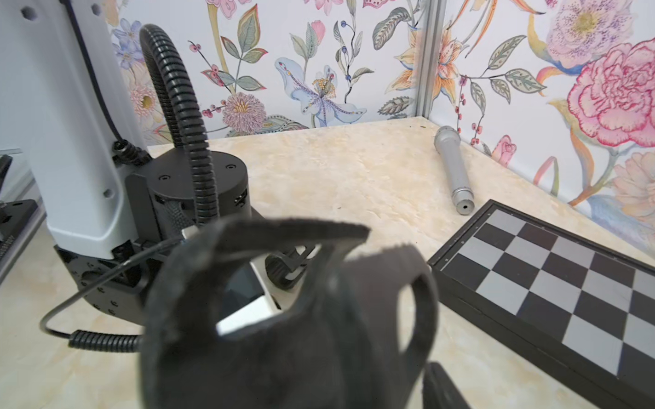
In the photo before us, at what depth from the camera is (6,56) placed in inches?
6.29

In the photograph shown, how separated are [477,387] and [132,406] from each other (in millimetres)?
266

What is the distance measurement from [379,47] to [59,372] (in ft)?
2.297

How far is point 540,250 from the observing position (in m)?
0.303

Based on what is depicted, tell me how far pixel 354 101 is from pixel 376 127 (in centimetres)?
9.6

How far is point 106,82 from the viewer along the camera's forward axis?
198 mm

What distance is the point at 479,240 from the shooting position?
0.321m

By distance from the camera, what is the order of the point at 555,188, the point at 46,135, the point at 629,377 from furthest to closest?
1. the point at 555,188
2. the point at 629,377
3. the point at 46,135

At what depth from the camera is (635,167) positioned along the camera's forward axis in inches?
14.44

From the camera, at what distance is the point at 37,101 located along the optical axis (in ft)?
0.562

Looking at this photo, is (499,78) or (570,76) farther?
(499,78)

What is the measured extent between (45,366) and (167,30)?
528 millimetres

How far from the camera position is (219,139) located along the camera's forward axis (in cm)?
64.8

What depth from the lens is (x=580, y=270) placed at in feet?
0.917

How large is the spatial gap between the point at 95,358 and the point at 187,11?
0.543 metres

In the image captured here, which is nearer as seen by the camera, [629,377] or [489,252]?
[629,377]

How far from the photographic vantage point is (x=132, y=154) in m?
0.214

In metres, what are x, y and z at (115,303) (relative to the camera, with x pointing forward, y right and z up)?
(0.232, -0.146, -0.064)

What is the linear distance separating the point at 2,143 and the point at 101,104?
0.151 ft

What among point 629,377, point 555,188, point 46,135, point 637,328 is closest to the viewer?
point 46,135

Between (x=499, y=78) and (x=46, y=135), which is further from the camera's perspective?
(x=499, y=78)

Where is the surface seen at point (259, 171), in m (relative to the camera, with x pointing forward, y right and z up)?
(0.535, -0.111, 0.052)

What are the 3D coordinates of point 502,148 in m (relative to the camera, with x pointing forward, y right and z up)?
(0.561, 0.336, 0.100)
